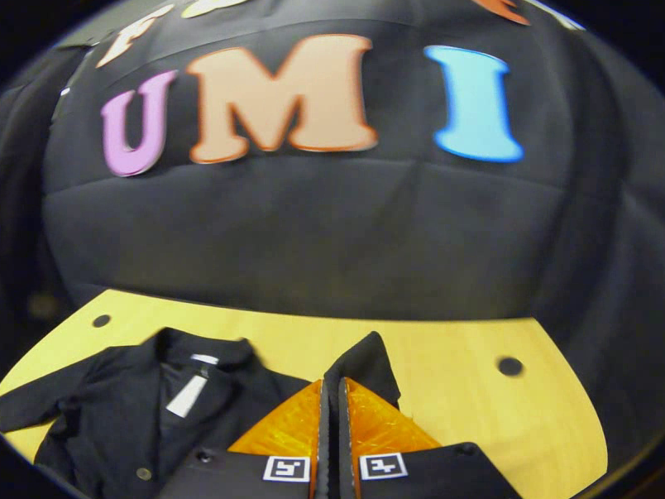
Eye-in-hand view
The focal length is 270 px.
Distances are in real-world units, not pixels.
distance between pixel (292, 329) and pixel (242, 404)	19.9 centimetres.
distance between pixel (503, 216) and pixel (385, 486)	63.2 centimetres.
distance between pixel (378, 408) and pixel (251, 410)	26.2 centimetres.
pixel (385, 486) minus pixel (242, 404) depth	-24.1 centimetres.
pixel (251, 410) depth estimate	27.4 centimetres.
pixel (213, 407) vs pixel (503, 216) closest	Pixel (213, 407).
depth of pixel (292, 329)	46.9 centimetres.
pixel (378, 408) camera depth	9.8 centimetres.
